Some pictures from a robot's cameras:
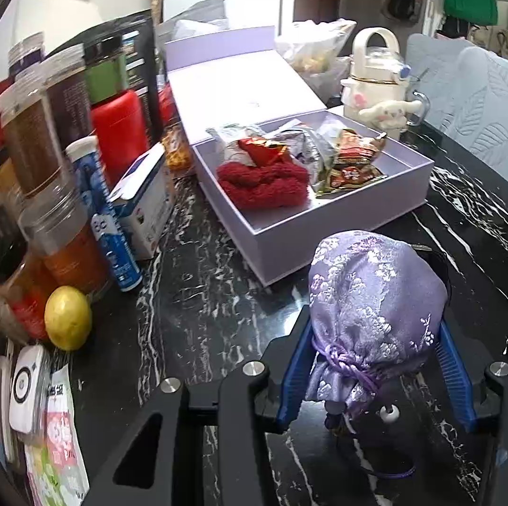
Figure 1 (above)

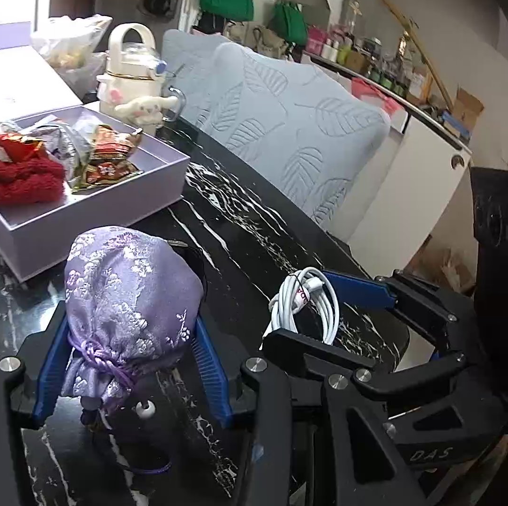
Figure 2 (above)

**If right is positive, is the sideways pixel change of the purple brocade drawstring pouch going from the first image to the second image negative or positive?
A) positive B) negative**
B

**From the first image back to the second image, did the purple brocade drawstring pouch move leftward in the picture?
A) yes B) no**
A

